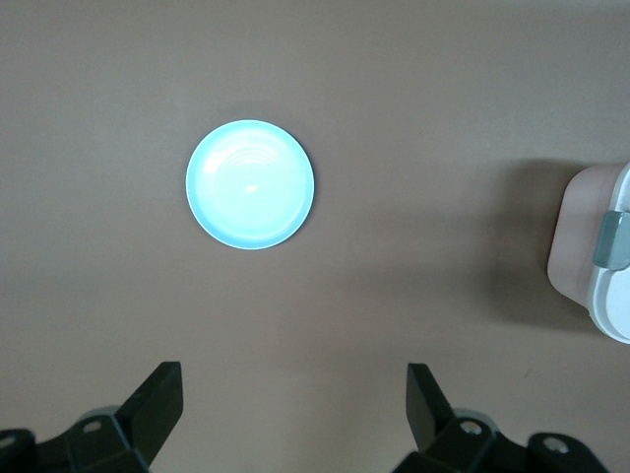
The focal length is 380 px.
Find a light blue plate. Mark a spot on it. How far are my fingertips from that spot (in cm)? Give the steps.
Where the fingertips would meet: pixel (294, 385), depth ≈ 16.4 cm
Light blue plate: pixel (250, 182), depth ≈ 56.3 cm
Ahead = object depth − fingertip depth = 56.3 − 16.4 = 39.9 cm
Right of the fingertips ≈ -8.9 cm
Down from the fingertips ≈ -14.8 cm
Total distance = √(ahead² + right² + down²) = √(39.9² + (-8.9)² + (-14.8)²) = 43.5 cm
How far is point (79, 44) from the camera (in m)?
0.542
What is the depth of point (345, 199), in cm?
57.2
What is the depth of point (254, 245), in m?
0.569
